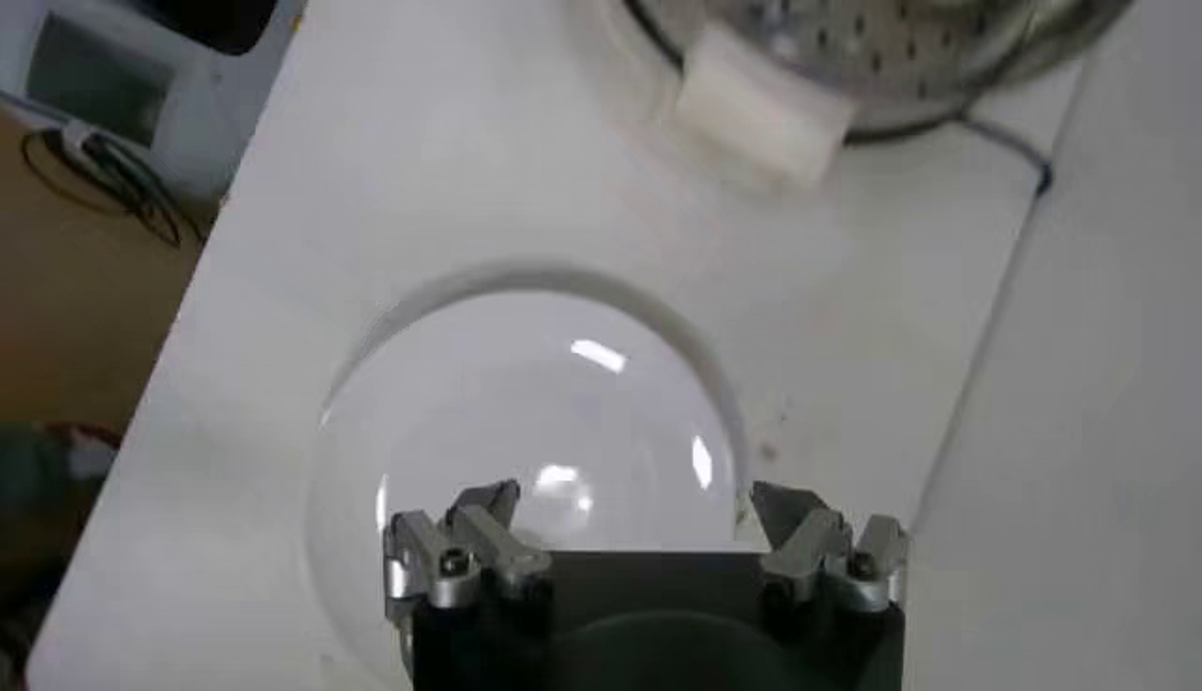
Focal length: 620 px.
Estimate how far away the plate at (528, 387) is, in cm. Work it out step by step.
Physical span ≈ 30.4 cm
Edges: (306, 548), (696, 375)
Span in the image = √((696 − 306)² + (548 − 375)²) = 427 px
Depth = focal length × physical span / span in the image = 620 × 30.4 / 427 = 44.1 cm
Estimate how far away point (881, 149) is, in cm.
49.2
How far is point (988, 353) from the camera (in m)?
0.514
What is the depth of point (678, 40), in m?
0.361
